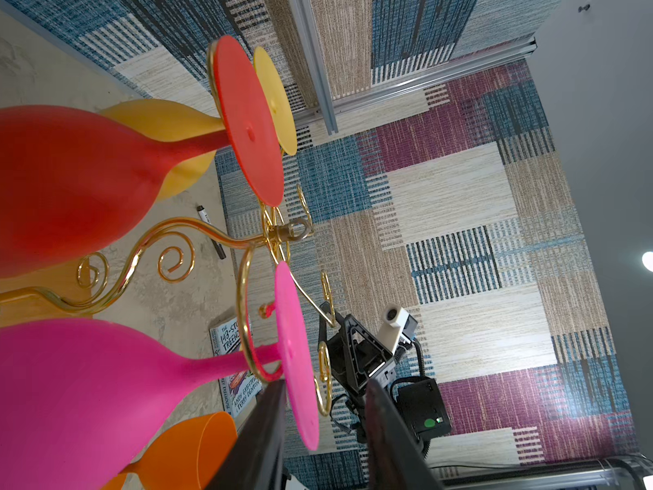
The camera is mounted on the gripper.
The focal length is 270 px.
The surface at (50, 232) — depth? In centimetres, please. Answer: 13.5 centimetres.
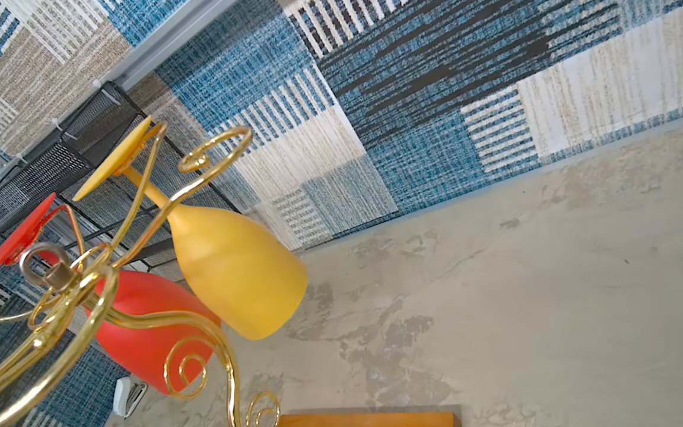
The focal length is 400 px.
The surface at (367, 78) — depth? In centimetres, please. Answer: 55.3 centimetres.
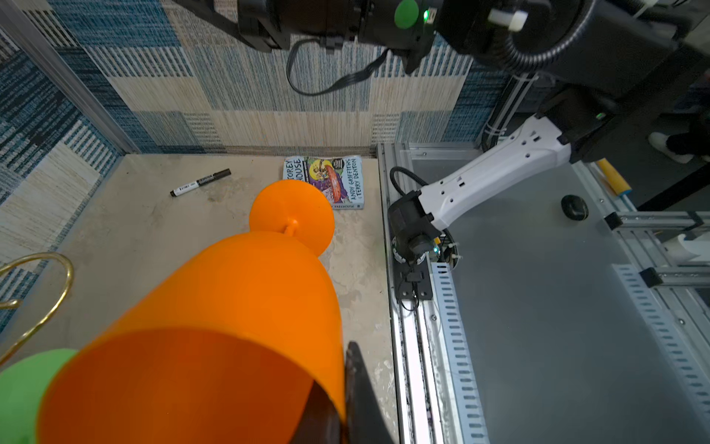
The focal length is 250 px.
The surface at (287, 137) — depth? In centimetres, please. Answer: 70.1 centimetres.
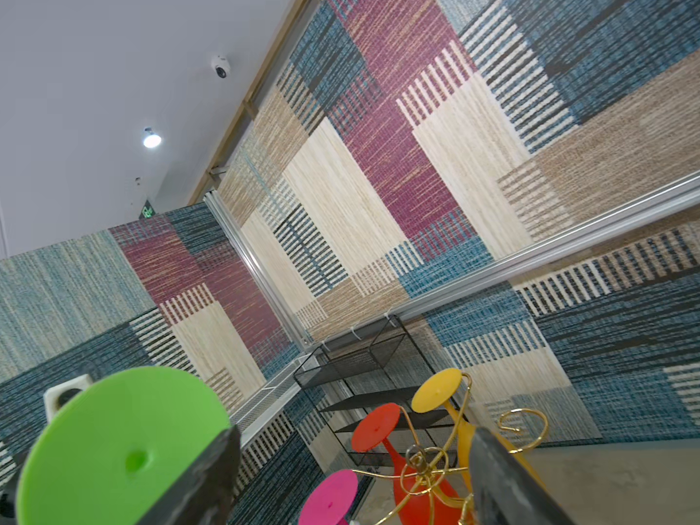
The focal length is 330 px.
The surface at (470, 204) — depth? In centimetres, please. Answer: 61.1 centimetres.
